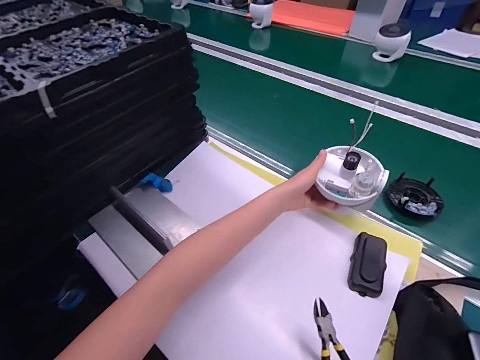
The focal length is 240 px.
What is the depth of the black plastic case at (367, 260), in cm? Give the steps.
Opposite edges: (373, 235), (362, 296)
True size ≈ 10.5 cm
Size in the image = √((373 − 362)² + (296 − 235)²) = 62 px
Depth = focal length × true size ÷ size in the image = 240 × 10.5 ÷ 62 = 40.6 cm
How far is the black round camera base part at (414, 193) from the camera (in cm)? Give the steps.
Opposite edges: (385, 197), (441, 197)
True size ≈ 11.7 cm
Size in the image = 441 − 385 = 56 px
Depth = focal length × true size ÷ size in the image = 240 × 11.7 ÷ 56 = 50.1 cm
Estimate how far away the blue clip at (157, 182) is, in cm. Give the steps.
Opposite edges: (140, 180), (172, 189)
True size ≈ 7.4 cm
Size in the image = √((172 − 140)² + (189 − 180)²) = 33 px
Depth = focal length × true size ÷ size in the image = 240 × 7.4 ÷ 33 = 53.8 cm
